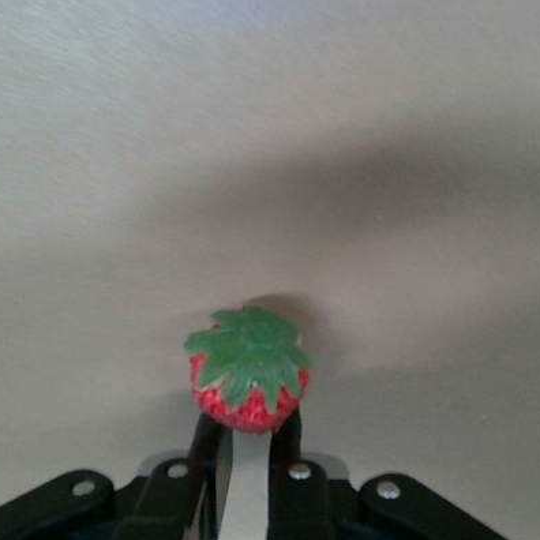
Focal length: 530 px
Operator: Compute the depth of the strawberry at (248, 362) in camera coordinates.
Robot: 13.8 cm
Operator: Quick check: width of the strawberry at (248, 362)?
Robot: 3.3 cm
